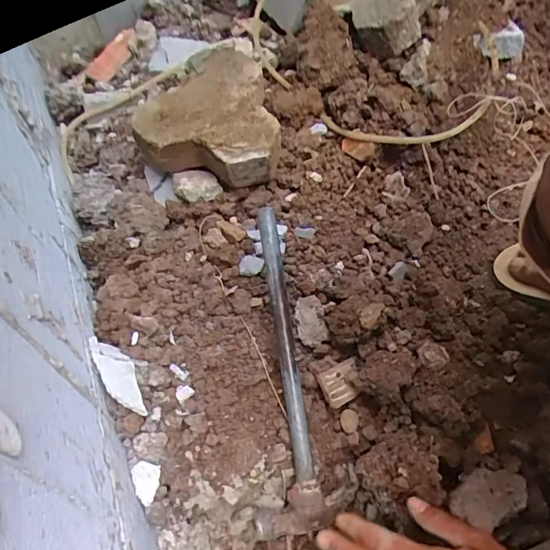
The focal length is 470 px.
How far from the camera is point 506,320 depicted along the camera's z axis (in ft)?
1.944

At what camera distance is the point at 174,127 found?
609mm

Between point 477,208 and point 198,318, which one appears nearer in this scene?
point 198,318

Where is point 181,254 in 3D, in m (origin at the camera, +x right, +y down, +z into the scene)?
(-0.115, -0.026, 0.585)

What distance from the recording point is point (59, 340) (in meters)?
0.384

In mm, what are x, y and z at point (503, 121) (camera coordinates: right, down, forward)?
(373, -250, 772)

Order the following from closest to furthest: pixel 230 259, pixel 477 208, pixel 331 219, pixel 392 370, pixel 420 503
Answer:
pixel 420 503 < pixel 392 370 < pixel 230 259 < pixel 331 219 < pixel 477 208

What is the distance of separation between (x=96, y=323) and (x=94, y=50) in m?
0.785

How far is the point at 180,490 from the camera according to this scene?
0.458 meters

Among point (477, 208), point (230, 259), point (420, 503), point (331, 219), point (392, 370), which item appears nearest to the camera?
point (420, 503)

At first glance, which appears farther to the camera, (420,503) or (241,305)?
(241,305)

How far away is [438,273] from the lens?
0.611 metres

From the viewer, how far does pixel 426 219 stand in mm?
642

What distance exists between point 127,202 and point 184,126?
0.127m

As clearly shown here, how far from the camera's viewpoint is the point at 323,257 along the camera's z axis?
593 millimetres

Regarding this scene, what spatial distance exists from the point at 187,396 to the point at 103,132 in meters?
0.548

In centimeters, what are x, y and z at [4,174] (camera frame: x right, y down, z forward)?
(-23.6, -8.8, 41.4)

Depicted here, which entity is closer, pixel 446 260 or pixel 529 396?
pixel 529 396

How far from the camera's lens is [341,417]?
0.526 m

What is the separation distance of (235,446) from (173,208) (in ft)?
1.050

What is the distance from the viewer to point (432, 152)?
0.702 meters

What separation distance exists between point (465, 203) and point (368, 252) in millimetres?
207

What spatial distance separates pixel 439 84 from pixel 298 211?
11.65 inches
